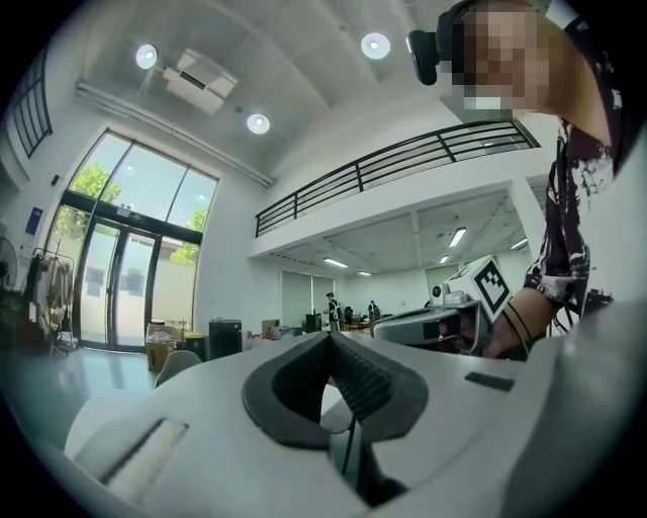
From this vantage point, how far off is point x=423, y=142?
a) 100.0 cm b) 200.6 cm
b
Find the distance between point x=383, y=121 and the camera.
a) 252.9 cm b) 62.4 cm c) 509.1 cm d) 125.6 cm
a
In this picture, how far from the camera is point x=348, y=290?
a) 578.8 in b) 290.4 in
b
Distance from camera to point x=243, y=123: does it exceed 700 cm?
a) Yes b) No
b
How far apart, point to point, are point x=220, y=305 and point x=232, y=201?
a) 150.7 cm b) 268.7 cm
b
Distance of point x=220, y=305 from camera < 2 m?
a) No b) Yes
a
